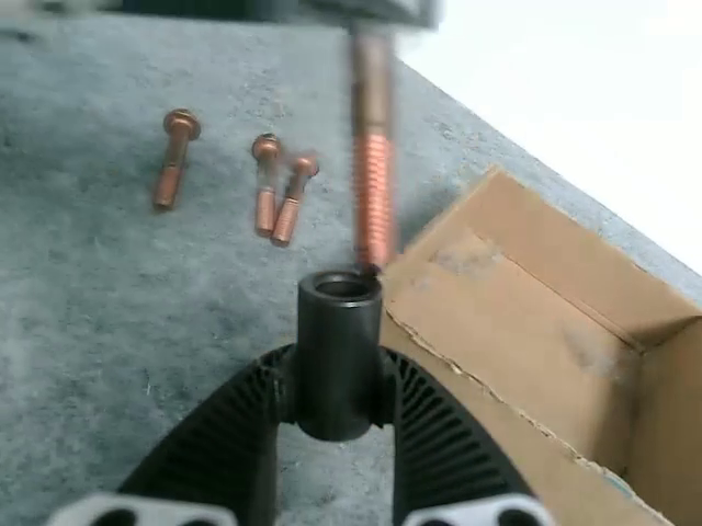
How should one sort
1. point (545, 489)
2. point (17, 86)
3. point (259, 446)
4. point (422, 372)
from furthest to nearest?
point (17, 86)
point (545, 489)
point (422, 372)
point (259, 446)

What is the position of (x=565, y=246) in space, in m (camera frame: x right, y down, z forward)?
(0.130, -0.011, 0.320)

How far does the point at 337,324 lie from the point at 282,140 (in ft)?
0.853

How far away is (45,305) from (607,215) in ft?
1.387

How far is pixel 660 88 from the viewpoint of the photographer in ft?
1.265

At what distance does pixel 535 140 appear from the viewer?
0.460 meters

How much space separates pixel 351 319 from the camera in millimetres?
105

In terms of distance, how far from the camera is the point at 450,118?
0.459 m

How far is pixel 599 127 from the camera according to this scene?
424mm

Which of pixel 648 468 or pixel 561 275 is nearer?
pixel 648 468

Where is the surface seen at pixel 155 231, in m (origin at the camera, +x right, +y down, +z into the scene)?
(-0.104, -0.016, 0.248)

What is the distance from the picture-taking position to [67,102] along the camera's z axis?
28.9 centimetres

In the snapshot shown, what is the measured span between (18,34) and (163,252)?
0.203m

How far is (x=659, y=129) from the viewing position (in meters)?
0.398

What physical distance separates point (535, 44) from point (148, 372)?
0.398 m

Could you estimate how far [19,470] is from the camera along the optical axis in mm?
161

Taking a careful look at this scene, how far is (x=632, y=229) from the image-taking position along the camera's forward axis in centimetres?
43.7

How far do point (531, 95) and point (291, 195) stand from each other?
27.2 cm

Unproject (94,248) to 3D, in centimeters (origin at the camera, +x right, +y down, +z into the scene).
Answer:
(-12.4, -0.7, 22.9)

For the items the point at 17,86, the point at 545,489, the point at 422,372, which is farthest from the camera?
the point at 17,86

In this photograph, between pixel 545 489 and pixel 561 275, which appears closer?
pixel 545 489

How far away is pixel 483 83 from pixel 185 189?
0.312 m
